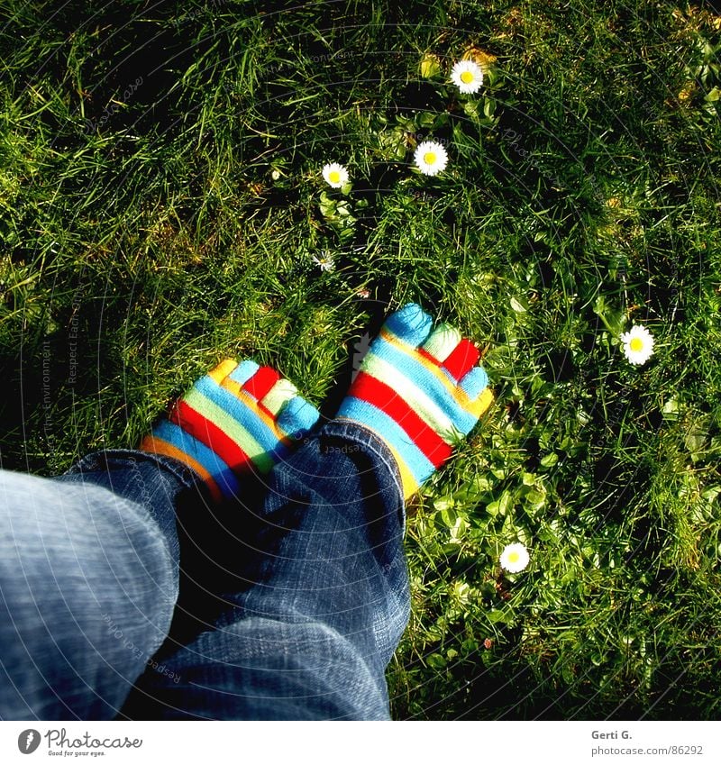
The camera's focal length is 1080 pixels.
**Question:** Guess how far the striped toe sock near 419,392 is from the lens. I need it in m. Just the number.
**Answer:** 0.801

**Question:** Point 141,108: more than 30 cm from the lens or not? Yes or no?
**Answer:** Yes.

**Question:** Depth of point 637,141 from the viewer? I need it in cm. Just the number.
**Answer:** 77.4

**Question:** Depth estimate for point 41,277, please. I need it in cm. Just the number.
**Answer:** 78.2

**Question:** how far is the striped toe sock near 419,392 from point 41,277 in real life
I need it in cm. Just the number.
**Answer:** 28.7

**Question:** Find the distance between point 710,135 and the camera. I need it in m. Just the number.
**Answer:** 0.777

